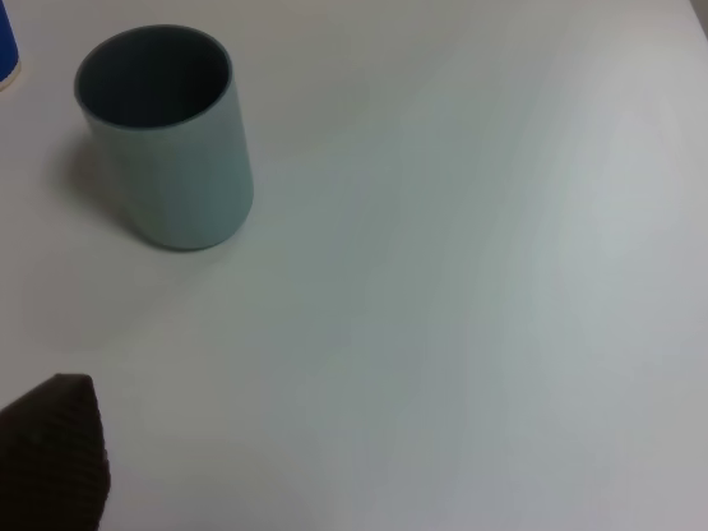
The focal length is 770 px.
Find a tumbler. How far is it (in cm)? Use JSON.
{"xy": [167, 130], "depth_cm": 30.9}
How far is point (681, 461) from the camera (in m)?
0.333
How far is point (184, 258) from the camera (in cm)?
39.4
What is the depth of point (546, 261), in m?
0.400
